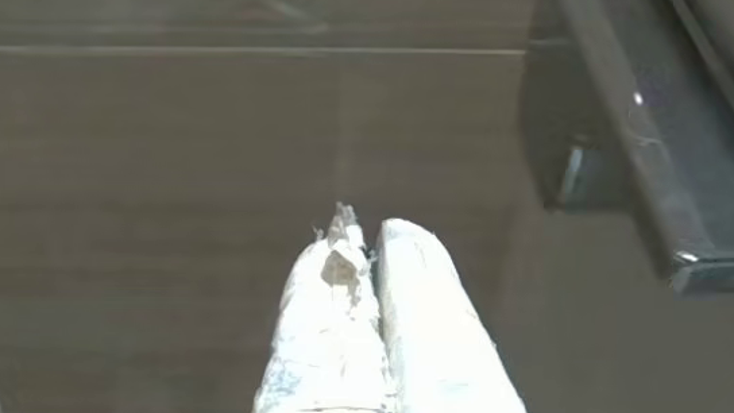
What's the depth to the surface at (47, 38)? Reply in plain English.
Approximately 37.5 cm.
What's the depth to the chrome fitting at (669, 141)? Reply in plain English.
Approximately 17.0 cm.
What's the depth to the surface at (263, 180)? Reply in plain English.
Approximately 43.9 cm.
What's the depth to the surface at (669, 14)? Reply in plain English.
Approximately 19.5 cm.
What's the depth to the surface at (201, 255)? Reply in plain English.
Approximately 47.0 cm.
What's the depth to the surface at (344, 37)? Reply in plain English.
Approximately 39.0 cm.
